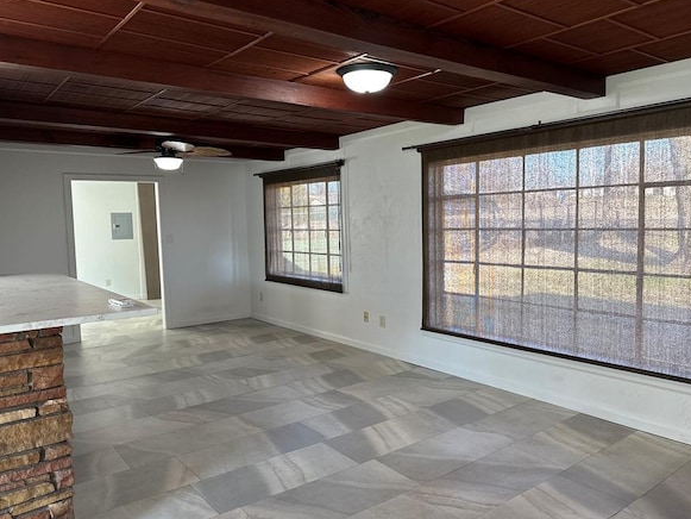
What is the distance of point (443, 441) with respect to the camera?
3.21 metres

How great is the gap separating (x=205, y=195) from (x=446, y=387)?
170 inches

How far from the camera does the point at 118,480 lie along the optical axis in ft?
9.14

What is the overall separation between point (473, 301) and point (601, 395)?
118cm

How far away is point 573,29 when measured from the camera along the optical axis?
97.9 inches

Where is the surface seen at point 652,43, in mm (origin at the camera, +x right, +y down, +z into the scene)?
(1596, -1123, 2727)

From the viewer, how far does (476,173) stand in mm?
4181

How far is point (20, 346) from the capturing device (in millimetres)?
1957

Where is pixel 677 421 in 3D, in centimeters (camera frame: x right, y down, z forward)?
(200, 98, 314)

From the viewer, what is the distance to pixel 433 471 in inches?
111

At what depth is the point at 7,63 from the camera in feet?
8.16

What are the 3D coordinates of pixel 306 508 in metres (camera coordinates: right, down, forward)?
(-0.19, 1.19, 2.49)

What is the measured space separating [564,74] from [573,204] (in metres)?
0.88

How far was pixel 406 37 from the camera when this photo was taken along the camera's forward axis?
2.39m

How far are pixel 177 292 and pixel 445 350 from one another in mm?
3853

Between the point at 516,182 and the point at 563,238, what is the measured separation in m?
0.56

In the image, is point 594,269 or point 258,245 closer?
point 594,269

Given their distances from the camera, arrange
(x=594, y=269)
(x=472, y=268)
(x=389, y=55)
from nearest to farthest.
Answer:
(x=389, y=55)
(x=594, y=269)
(x=472, y=268)

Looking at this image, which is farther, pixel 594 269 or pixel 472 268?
pixel 472 268

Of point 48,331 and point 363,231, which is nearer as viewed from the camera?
point 48,331

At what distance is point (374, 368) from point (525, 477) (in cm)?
216

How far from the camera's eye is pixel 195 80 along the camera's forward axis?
3.02 metres

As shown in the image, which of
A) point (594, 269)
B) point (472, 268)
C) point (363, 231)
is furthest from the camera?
point (363, 231)
